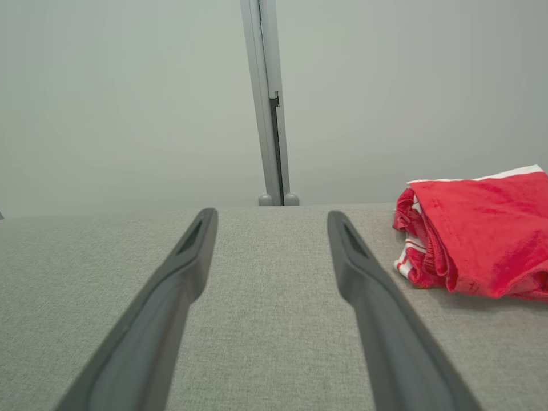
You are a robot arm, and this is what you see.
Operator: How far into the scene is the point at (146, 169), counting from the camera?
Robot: Maybe 0.779 meters.
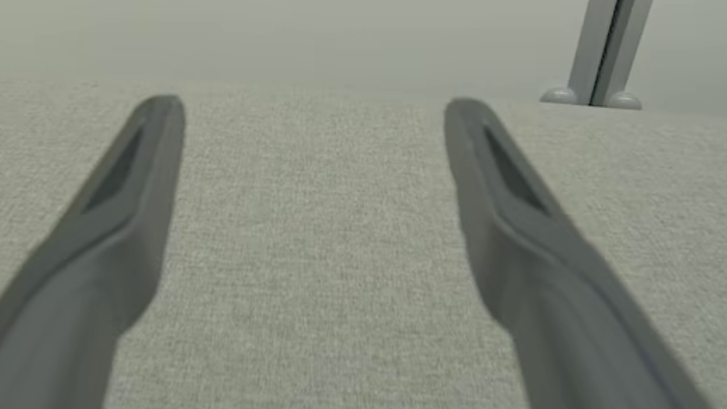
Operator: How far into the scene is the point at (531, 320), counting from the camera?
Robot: Maybe 0.077 meters.
